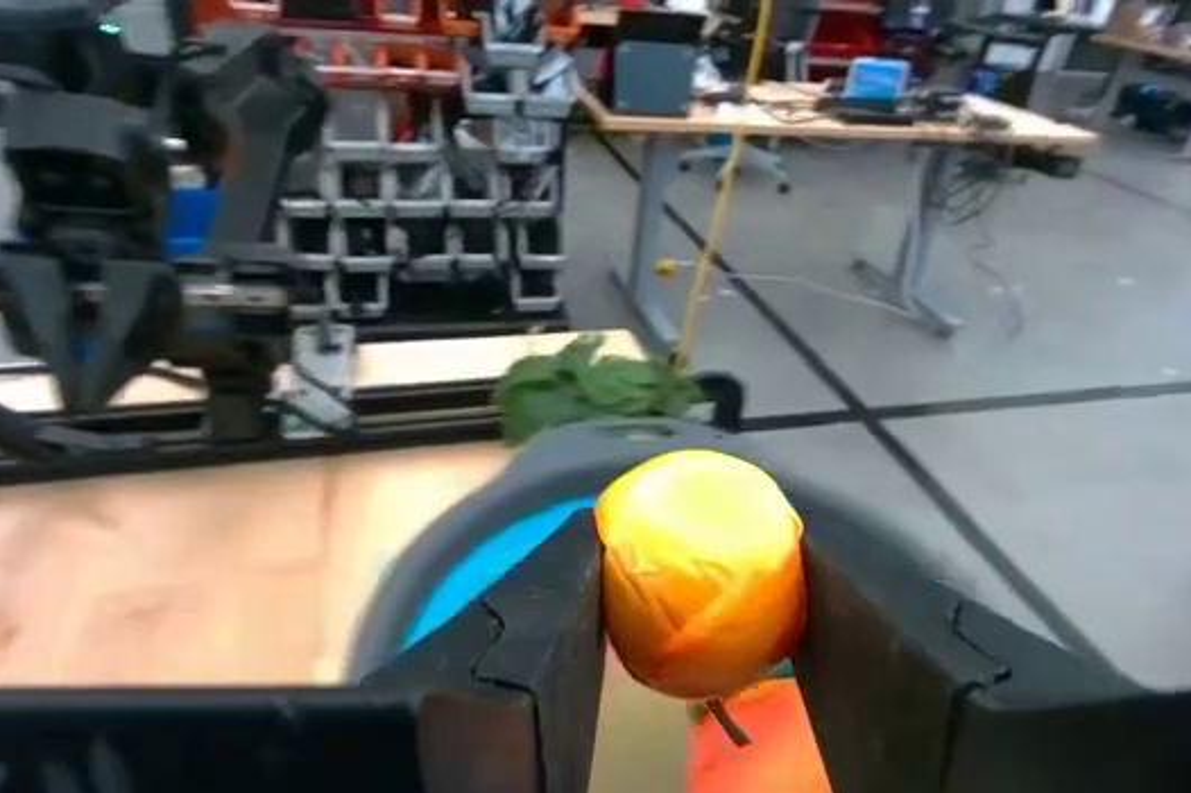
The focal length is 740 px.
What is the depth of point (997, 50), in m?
4.66
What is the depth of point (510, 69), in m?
2.01
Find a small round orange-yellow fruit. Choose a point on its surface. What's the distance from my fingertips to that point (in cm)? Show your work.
Where the fingertips would meet: pixel (688, 539), depth: about 10.9 cm
Small round orange-yellow fruit: pixel (696, 519), depth: about 9.0 cm
Forward = object depth - fingertip depth = 9.0 - 10.9 = -1.9 cm
Right of the fingertips: about -0.1 cm
Down from the fingertips: about -0.6 cm
Distance = sqrt(forward^2 + right^2 + down^2) = sqrt((-1.9)^2 + (-0.1)^2 + (-0.6)^2) = 2.0 cm
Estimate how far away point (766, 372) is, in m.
2.54
